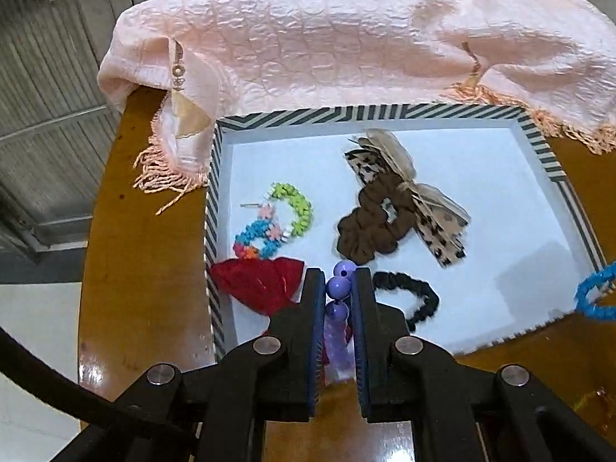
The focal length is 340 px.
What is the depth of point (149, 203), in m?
0.29
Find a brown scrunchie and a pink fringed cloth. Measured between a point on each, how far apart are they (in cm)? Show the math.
Brown scrunchie: pixel (368, 232), depth ≈ 25.9 cm
Pink fringed cloth: pixel (356, 0), depth ≈ 30.9 cm
Gap in the image plane ≈ 22.4 cm
Depth gap = 30.9 − 25.9 = 5.0 cm
Total distance = √(gap in the image plane² + depth gap²) = √(22.4² + 5.0²) = 23.0 cm
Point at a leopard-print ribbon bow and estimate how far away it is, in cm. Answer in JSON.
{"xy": [443, 220], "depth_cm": 26.3}
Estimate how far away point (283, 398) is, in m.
0.07
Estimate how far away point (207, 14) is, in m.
0.29
